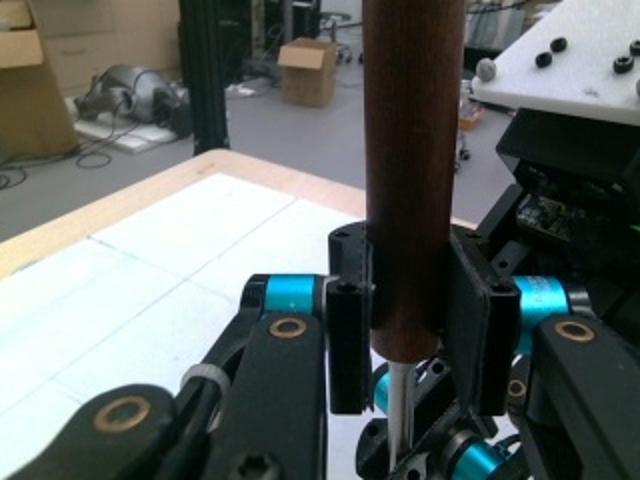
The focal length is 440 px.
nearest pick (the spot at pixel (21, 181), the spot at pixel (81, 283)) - The spot at pixel (81, 283)
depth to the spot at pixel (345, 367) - 8.0 centimeters
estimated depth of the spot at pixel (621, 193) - 10.4 centimeters
